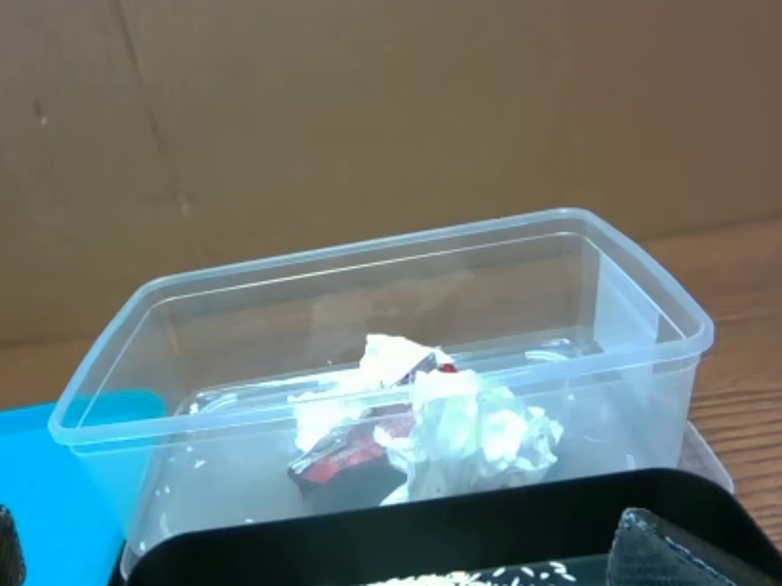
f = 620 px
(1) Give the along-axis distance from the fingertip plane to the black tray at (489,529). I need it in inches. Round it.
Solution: It's 6 in.
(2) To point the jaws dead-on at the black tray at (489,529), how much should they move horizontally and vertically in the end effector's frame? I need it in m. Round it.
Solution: The gripper should go 0.08 m right and 0.14 m down.
